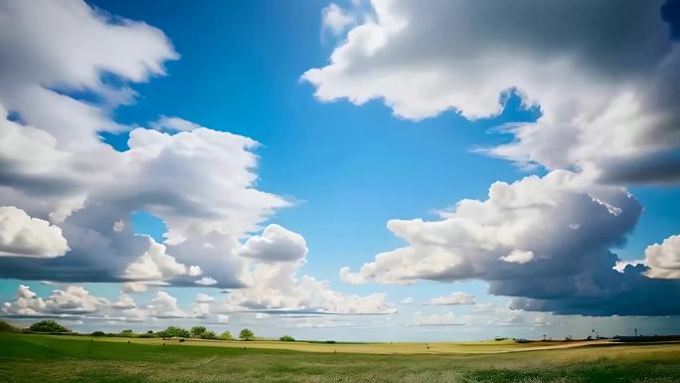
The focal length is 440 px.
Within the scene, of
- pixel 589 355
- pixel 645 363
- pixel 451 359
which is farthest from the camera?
pixel 451 359

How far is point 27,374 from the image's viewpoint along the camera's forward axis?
48156mm

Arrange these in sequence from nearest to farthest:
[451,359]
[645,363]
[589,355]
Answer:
[645,363], [589,355], [451,359]

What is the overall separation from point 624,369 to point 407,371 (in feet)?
79.0

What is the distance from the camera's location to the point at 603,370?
4712 centimetres

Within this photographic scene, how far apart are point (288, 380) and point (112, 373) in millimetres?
23148

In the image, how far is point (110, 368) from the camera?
198 ft

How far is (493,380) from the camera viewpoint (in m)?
45.9

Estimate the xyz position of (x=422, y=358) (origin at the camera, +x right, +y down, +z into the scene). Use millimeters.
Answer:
(14676, 29886, 79188)

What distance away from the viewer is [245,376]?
54.2 m

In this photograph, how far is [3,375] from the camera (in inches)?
1805

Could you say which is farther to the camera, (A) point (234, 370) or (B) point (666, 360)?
(A) point (234, 370)

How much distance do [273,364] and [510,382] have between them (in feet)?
124

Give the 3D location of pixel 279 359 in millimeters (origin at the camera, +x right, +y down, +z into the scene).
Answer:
(-10652, 29756, 78375)

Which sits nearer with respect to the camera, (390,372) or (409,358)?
(390,372)

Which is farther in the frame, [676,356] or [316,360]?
[316,360]

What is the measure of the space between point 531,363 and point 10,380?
58.8 metres

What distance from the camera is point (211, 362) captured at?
74.2m

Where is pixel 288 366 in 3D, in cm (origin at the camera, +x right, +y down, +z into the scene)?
(-761, 2602, 6581)

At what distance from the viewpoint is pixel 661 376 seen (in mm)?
41594

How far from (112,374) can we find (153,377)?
653 cm

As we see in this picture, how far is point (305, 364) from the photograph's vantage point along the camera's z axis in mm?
68500

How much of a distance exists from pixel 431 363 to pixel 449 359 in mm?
9519
